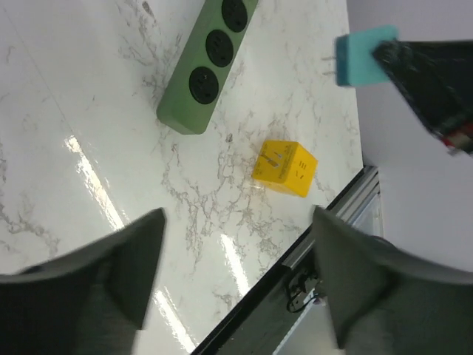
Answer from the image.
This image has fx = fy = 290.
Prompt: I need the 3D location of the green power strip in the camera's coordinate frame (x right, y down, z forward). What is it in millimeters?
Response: -47, -85, 286

